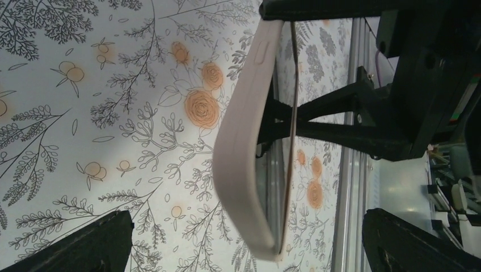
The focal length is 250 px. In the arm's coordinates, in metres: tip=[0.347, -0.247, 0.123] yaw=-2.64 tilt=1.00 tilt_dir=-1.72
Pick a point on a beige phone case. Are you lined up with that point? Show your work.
Beige phone case: at (236, 141)
Where the gripper would land if lowered straight down: (246, 224)
Error right in the image ≈ -0.025 m
Error up in the image ≈ 0.024 m
Image right, in the arm's axes = (cos(yaw), sin(yaw)) = (cos(-2.64), sin(-2.64)) = (-0.877, -0.481)
Image up, in the arm's axes = (-sin(yaw), cos(yaw)) = (0.481, -0.877)
Move = error right × image right + error up × image up = -0.025 × (-0.877, -0.481) + 0.024 × (0.481, -0.877) = (0.033, -0.009) m
Target = tip + move = (0.347, -0.247) + (0.033, -0.009) = (0.380, -0.256) m
Length of the move = √(0.033² + (-0.009)²) = 0.034 m
Lined up (within 0.02 m)? 0.034 ≥ 0.02, so no
